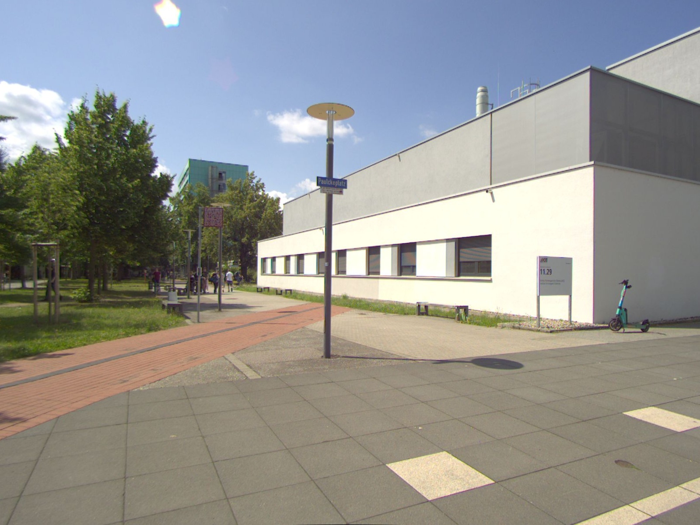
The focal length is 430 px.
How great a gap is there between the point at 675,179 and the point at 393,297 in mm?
11776

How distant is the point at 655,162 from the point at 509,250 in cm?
717

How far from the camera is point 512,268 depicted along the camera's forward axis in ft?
47.6

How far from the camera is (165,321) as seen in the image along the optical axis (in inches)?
454

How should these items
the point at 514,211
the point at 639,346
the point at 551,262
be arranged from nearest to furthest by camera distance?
1. the point at 639,346
2. the point at 551,262
3. the point at 514,211

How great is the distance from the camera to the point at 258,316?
44.9ft

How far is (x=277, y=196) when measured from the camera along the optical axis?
6261 centimetres

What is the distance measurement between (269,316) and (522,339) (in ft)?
25.2

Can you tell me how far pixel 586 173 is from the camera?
482 inches

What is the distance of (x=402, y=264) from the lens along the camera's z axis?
21.4 metres

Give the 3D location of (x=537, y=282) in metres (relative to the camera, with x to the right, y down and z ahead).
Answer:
(4.84, 0.50, 11.10)

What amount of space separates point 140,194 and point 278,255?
19.4m

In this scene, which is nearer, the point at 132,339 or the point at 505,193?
the point at 132,339

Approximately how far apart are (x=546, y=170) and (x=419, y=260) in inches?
284

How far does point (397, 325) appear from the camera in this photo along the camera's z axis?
11.5 meters

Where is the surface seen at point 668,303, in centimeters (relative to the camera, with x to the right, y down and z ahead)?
(1024, 127, 1385)

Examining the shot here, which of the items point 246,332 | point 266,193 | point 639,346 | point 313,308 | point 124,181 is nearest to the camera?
point 639,346

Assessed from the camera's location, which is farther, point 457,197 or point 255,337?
point 457,197

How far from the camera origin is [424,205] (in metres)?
19.0

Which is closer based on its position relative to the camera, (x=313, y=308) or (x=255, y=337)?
(x=255, y=337)

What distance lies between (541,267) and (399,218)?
10.2m

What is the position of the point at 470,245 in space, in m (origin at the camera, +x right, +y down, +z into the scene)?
(4.67, -0.63, 16.66)

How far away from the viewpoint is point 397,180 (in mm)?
24762
